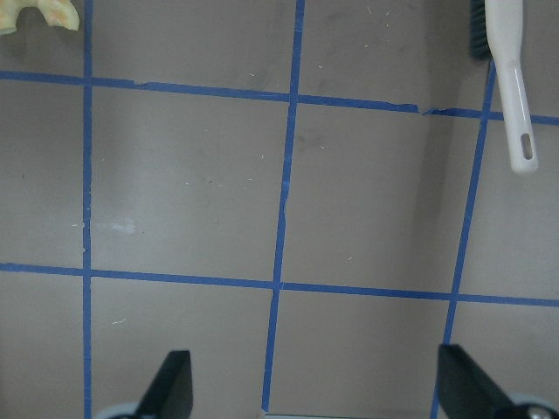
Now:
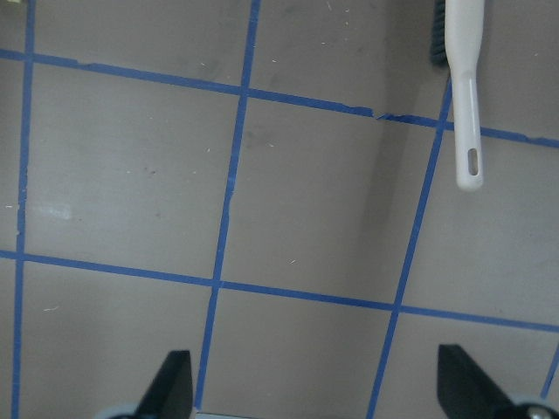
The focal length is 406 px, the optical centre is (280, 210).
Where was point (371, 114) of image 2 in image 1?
[417, 110]
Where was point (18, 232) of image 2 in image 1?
[84, 249]
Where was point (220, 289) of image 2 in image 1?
[281, 290]
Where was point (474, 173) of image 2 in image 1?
[528, 157]
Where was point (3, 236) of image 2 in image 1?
[69, 255]
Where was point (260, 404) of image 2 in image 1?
[325, 402]
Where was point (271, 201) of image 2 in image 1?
[325, 201]
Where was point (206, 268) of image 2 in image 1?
[266, 271]
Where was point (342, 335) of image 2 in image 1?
[402, 328]
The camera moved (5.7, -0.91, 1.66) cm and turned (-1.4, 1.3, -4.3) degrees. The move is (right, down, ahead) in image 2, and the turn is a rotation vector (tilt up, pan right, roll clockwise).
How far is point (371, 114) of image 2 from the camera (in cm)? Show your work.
Match in image 1: (417, 110)
Lens distortion: small
Corrected for the turn = (417, 110) rotated by (1.4, -1.3, 4.3) degrees = (415, 110)
Disparity in x = 415 - 371 = 44 px
Pixels from centre = 415 - 280 = 135 px
Depth = (focal length * move right - pixels from centre * move ahead) / disparity = (406 * 5.7 - 135 * 1.66) / 44 = (2314.2 - 224.1) / 44 = 2090.1 / 44 = 47.5 cm
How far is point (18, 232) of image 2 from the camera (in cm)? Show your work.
Match in image 1: (84, 249)
Lens distortion: small
Corrected for the turn = (84, 249) rotated by (1.4, -1.3, 4.3) degrees = (71, 224)
Disparity in x = 71 - 18 = 53 px
Pixels from centre = 71 - 280 = -209 px
Depth = (focal length * move right - pixels from centre * move ahead) / disparity = (406 * 5.7 - (-209) * 1.66) / 53 = (2314.2 - (-346.94)) / 53 = 2661.14 / 53 = 50.2 cm
